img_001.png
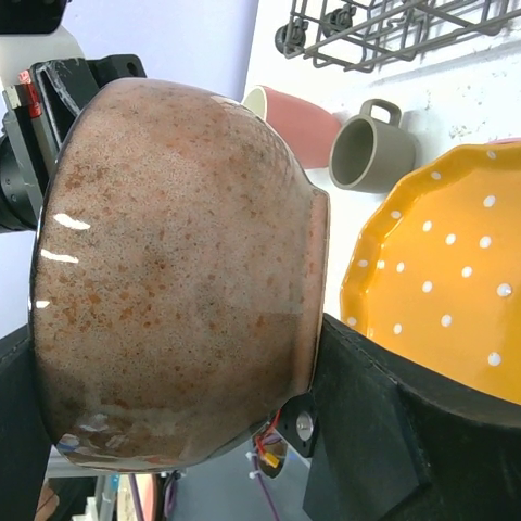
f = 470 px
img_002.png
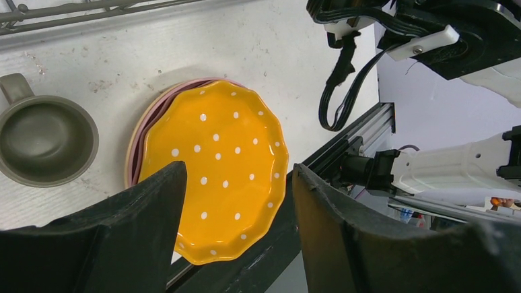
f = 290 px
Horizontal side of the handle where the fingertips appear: right
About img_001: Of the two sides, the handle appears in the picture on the right.
